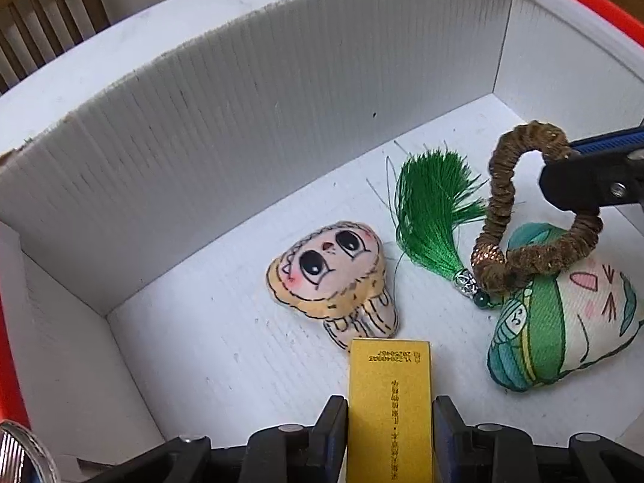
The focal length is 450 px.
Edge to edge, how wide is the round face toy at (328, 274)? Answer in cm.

4.7 centimetres

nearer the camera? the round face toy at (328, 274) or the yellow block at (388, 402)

the yellow block

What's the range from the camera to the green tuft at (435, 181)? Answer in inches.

9.2 inches

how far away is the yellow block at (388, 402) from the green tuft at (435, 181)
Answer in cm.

13.2 centimetres

